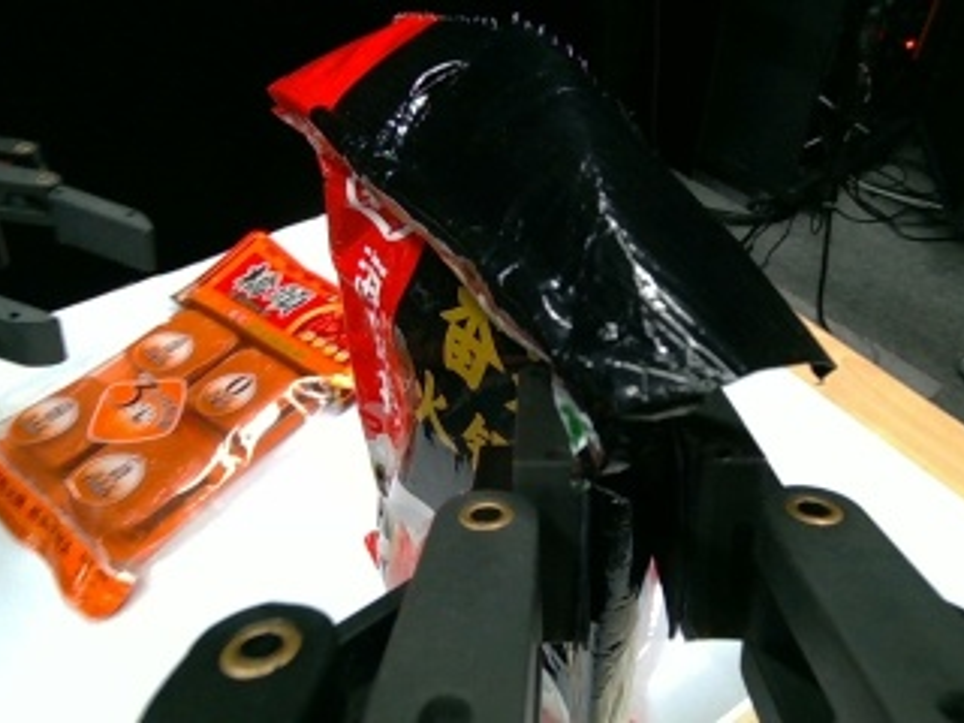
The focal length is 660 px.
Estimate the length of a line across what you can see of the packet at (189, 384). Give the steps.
Real size ≈ 25.3 cm
Edges: (19, 538), (313, 274)
Apparent size = sqrt((313 - 19)^2 + (538 - 274)^2) = 395 px
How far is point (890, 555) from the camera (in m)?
0.063
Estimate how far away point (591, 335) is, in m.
0.079
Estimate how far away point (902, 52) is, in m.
1.734
